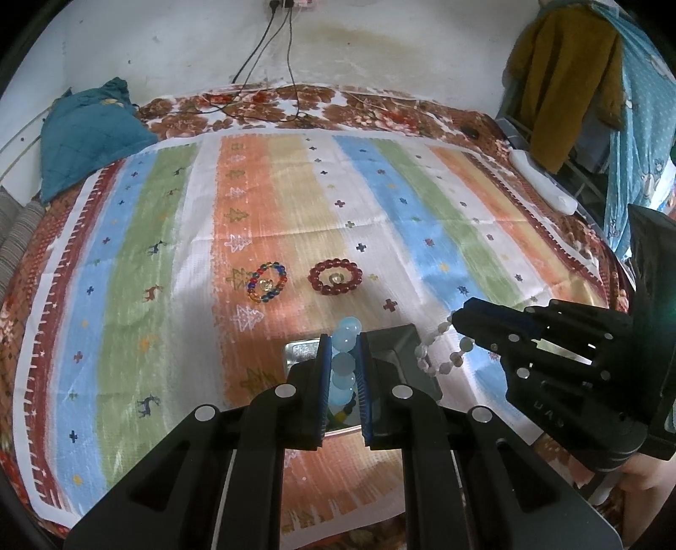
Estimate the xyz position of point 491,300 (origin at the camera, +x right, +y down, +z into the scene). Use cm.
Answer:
(26.0, 3.7, 40.1)

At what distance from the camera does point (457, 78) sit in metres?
0.87

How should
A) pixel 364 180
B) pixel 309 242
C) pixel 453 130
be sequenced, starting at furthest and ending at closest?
pixel 453 130
pixel 364 180
pixel 309 242

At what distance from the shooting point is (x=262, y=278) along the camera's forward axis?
34.5 cm

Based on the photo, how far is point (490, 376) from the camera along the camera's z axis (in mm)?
302

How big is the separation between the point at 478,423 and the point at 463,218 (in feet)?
1.86

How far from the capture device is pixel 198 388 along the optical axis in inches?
9.15

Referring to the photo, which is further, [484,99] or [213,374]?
[484,99]

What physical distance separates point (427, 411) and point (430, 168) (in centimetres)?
73.7

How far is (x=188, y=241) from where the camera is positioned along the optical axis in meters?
0.35

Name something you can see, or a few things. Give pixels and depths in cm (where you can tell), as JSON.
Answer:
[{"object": "striped bedspread", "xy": [402, 203], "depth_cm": 51.3}, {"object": "multicoloured bead bracelet", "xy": [267, 282]}, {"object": "pale whitish bead bracelet", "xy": [440, 353]}, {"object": "red bead bracelet", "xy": [336, 277]}]

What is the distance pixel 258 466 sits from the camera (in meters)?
0.04

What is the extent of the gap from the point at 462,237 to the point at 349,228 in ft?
0.79

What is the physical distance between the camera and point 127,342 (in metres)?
0.24

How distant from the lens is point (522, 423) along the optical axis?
23.5 cm

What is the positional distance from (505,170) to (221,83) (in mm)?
1185

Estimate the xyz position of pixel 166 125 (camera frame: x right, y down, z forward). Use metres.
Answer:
(-0.554, -0.485, 0.570)

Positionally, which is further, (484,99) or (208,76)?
(484,99)
